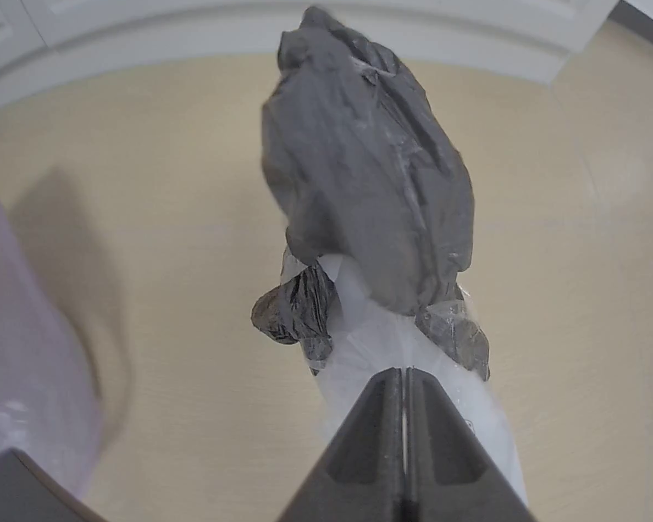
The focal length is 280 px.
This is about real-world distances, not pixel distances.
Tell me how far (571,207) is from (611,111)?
32.9 cm

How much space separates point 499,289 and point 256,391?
0.799 feet

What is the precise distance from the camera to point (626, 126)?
1.030 ft

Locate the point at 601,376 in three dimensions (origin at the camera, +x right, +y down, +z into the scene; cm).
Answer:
(29.1, 14.3, 21.4)

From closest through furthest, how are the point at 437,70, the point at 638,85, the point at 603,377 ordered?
the point at 603,377, the point at 437,70, the point at 638,85

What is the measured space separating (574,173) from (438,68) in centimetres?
24.9

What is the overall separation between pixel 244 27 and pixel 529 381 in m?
0.514

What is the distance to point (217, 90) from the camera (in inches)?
12.74

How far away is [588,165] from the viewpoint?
0.287 metres

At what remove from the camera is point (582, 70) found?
1.162ft

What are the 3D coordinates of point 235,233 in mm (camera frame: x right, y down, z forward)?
(-87, -25, 273)

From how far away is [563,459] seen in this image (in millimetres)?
196

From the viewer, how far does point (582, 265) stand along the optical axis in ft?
0.816

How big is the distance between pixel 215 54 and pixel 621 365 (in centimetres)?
65.8

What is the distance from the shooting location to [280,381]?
238 millimetres

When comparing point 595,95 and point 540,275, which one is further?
point 595,95

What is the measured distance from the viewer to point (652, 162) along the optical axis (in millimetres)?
291

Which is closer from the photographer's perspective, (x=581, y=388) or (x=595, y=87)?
(x=581, y=388)

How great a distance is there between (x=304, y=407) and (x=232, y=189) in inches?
8.36

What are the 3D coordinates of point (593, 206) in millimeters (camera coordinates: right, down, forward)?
(352, -65, 269)

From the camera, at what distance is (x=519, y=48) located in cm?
26.5

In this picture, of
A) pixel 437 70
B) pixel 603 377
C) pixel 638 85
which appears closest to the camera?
pixel 603 377

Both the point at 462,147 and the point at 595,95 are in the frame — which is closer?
the point at 462,147
